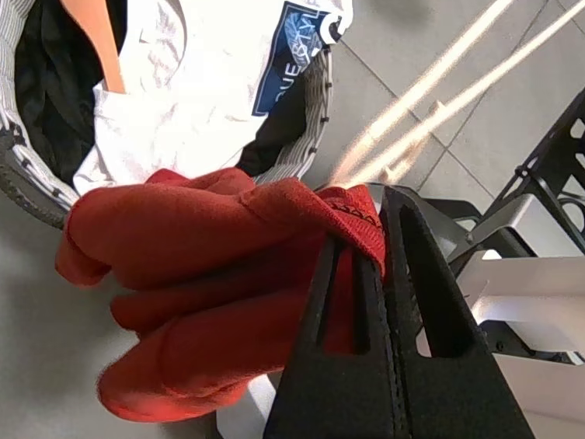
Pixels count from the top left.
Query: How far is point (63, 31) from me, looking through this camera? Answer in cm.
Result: 56.9 cm
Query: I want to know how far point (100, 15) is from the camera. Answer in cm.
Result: 55.0 cm
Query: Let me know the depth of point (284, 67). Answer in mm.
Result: 581 mm
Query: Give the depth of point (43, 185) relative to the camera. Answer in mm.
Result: 520 mm
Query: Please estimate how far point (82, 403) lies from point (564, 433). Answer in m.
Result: 0.731 m
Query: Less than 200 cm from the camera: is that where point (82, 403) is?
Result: yes
